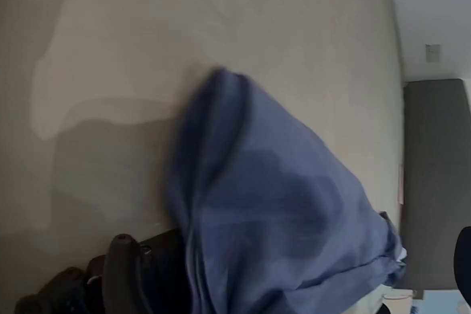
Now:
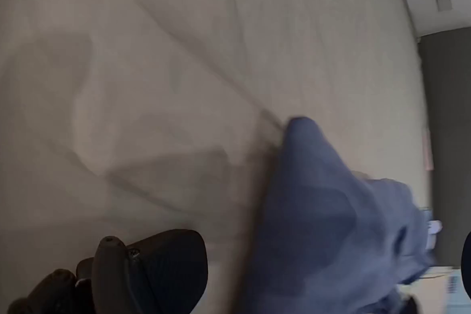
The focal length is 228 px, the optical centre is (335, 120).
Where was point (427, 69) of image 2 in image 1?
[408, 112]
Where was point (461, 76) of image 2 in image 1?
[439, 123]
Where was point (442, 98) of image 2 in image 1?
[419, 141]
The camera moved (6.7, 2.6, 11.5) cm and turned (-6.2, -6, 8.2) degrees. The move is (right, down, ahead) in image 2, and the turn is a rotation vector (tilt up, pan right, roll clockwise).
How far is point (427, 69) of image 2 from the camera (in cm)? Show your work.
Match in image 1: (408, 112)
Lens distortion: too large to triangulate
Estimated depth: about 140.1 cm
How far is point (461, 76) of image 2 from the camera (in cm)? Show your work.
Match in image 1: (439, 123)
Lens distortion: too large to triangulate
Estimated depth: about 126.3 cm
